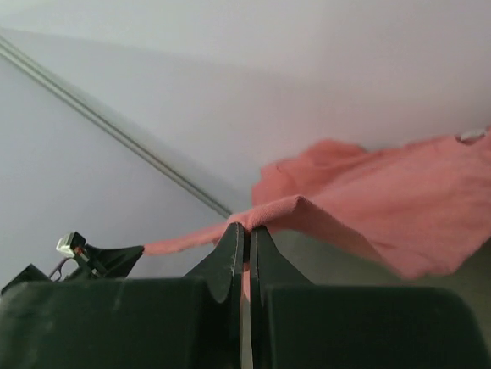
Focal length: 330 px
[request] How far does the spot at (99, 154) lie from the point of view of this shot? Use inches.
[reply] 36.5
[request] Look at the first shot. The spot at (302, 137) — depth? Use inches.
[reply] 24.4
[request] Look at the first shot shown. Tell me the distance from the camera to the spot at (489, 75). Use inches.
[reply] 14.6
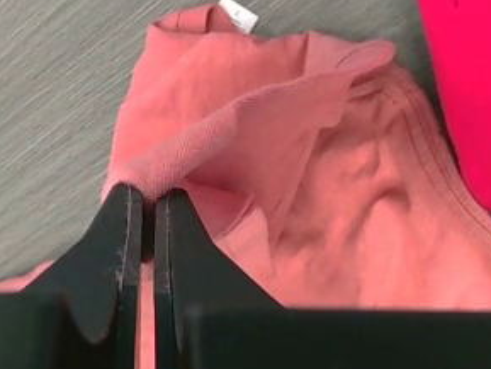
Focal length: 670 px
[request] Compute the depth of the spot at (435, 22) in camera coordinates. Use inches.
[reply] 9.9
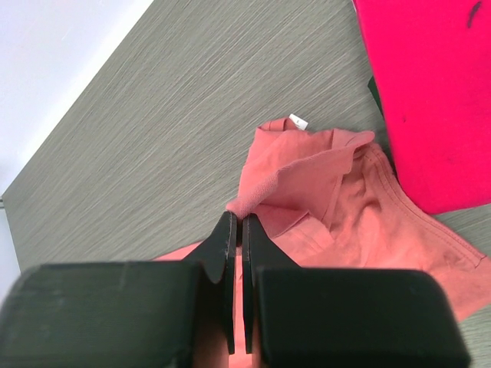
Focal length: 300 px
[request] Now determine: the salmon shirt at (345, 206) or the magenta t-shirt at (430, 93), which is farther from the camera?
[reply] salmon shirt
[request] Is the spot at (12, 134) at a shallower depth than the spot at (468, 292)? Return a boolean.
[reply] False
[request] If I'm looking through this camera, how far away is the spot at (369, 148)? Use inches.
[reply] 11.3
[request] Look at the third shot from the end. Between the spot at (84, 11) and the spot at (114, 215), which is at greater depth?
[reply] spot at (114, 215)
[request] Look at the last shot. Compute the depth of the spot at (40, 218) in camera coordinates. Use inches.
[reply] 27.0
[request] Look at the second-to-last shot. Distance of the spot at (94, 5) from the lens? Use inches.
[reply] 15.6
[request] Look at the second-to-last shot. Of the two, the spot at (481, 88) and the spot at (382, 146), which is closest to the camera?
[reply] spot at (481, 88)
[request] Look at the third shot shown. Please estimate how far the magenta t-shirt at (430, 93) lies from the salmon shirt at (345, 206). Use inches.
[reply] 4.9
